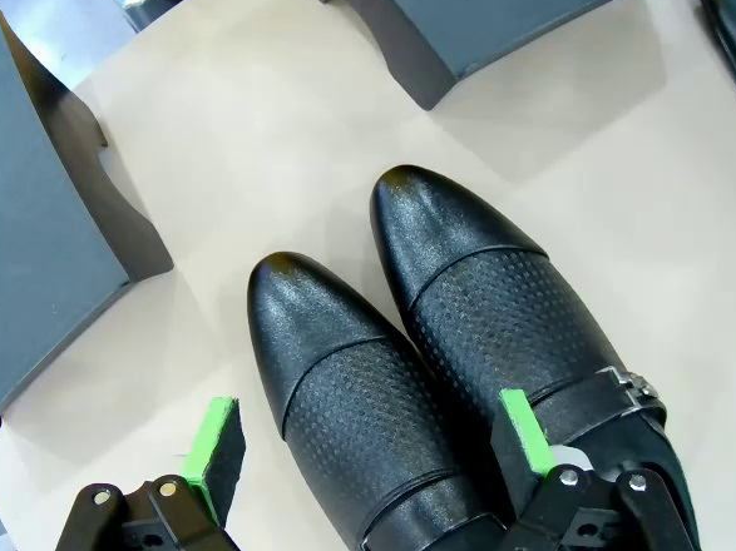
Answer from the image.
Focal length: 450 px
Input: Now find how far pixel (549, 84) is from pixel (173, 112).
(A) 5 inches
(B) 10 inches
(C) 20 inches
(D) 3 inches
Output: (B)
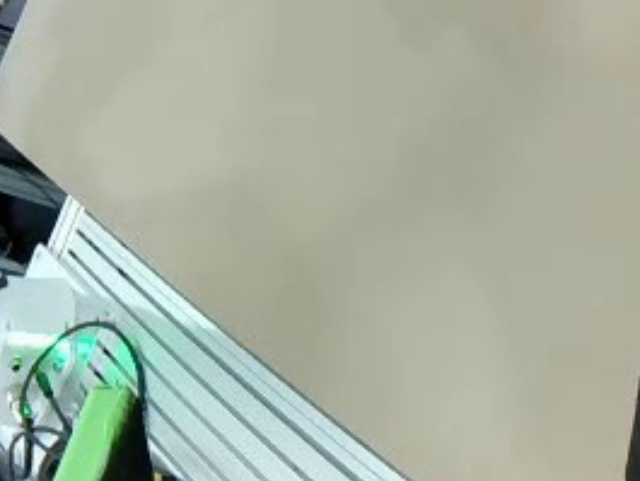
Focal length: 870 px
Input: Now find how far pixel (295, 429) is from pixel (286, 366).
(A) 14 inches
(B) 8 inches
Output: (B)
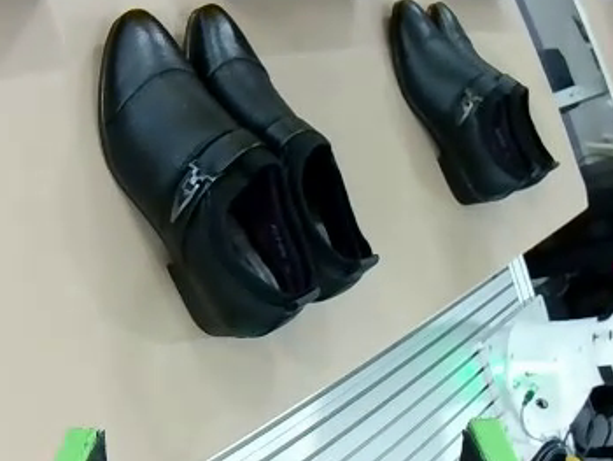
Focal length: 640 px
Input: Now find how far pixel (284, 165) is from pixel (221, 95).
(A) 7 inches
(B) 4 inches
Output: (B)
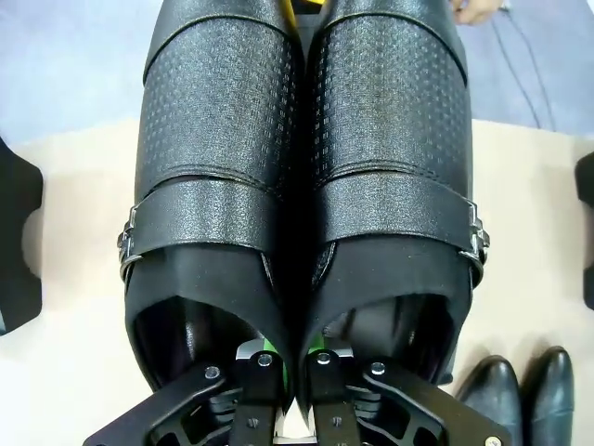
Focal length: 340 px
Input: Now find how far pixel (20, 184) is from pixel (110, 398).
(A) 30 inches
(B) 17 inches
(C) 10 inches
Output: (C)
